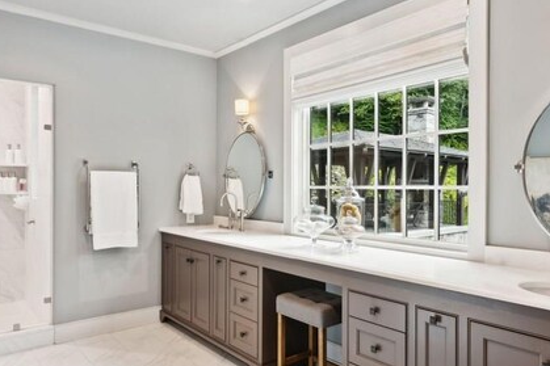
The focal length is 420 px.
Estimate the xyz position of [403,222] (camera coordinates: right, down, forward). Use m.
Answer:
(0.87, 0.27, 2.86)

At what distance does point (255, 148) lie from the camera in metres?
3.91

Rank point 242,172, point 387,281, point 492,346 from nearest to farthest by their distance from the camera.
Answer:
point 492,346, point 387,281, point 242,172

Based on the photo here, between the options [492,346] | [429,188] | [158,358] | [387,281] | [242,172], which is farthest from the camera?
[242,172]

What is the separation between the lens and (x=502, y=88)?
220cm

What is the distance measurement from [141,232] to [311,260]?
218 cm

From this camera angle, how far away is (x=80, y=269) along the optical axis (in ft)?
12.0

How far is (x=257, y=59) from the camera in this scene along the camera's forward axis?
3.92 metres

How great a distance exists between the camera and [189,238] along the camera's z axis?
3595 mm

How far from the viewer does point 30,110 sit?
401cm

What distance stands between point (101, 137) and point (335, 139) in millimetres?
2071

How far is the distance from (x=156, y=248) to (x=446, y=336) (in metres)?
2.99

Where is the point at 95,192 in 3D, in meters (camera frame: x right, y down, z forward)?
(-1.55, 0.08, 3.66)

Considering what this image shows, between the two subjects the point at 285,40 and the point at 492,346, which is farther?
the point at 285,40

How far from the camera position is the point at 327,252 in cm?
259

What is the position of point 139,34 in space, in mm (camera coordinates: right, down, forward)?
(-1244, -1363, 3931)

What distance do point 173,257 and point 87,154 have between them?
1.19m

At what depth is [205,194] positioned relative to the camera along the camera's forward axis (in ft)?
14.5

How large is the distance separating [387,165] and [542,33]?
1223mm

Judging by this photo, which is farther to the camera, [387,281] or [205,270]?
[205,270]

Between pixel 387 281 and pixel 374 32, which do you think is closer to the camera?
pixel 387 281

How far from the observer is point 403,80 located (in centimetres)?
274

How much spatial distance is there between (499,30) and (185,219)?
10.4ft
